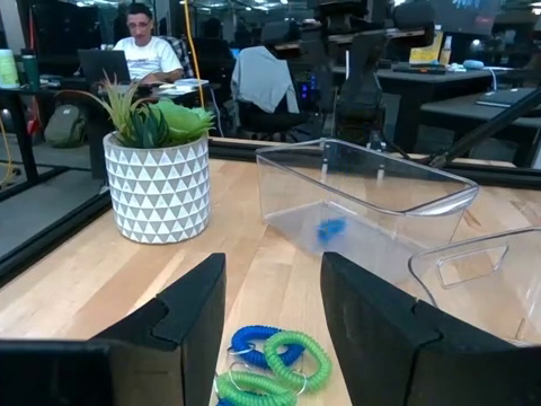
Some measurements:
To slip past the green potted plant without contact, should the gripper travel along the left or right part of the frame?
right
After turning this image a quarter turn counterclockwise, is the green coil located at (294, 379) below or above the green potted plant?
above
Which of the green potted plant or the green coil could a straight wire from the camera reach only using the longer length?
the green potted plant
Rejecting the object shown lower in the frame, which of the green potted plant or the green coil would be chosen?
the green potted plant
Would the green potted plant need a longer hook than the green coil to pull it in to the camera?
yes
